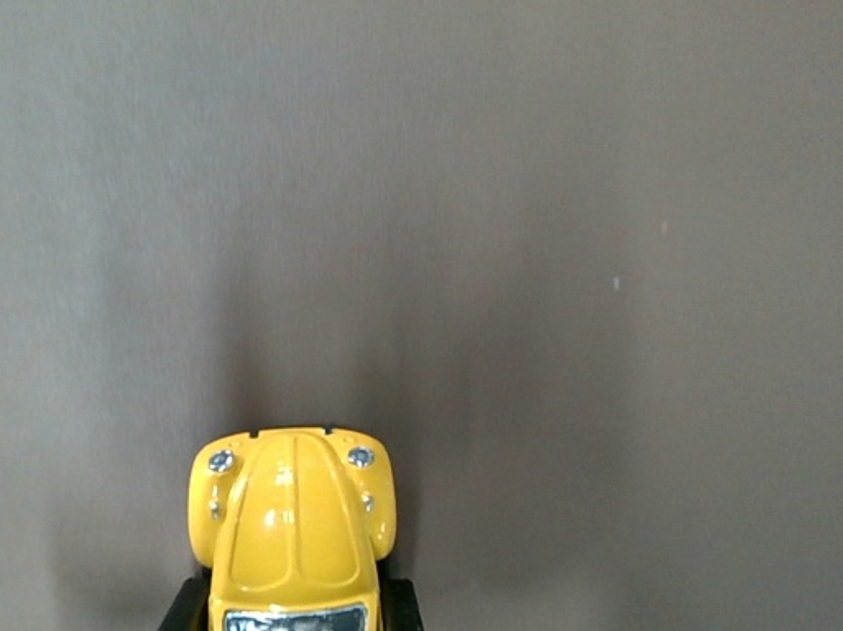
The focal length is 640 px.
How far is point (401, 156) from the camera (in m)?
0.154
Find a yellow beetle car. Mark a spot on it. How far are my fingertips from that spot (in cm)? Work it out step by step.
Where the fingertips would meet: pixel (297, 612), depth ≈ 16.4 cm
Yellow beetle car: pixel (293, 511), depth ≈ 13.5 cm
Ahead = object depth - fingertip depth = 13.5 - 16.4 = -2.9 cm
Right of the fingertips ≈ 0.1 cm
Down from the fingertips ≈ -3.3 cm
Distance = √(ahead² + right² + down²) = √((-2.9)² + 0.1² + (-3.3)²) = 4.4 cm
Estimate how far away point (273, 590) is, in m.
0.131
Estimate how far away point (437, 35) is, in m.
0.152
